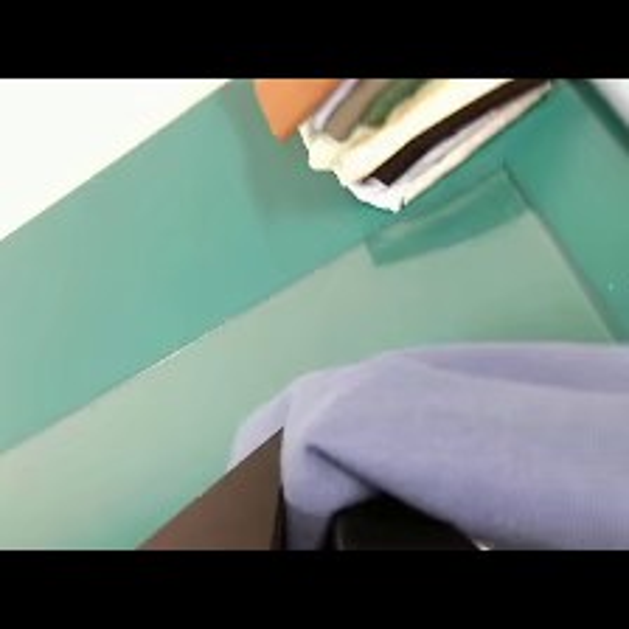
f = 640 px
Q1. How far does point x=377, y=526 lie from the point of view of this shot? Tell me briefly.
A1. Point x=377, y=526 is at a depth of 11.4 centimetres.

